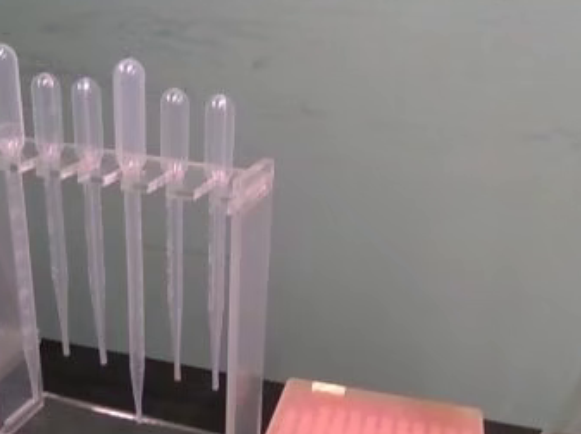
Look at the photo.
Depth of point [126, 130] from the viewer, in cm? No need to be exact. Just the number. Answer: 33
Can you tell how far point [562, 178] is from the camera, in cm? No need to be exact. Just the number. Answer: 68
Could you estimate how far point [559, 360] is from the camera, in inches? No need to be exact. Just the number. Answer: 30
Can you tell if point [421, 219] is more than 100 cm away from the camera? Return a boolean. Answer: false
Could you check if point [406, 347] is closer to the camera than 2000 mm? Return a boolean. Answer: true
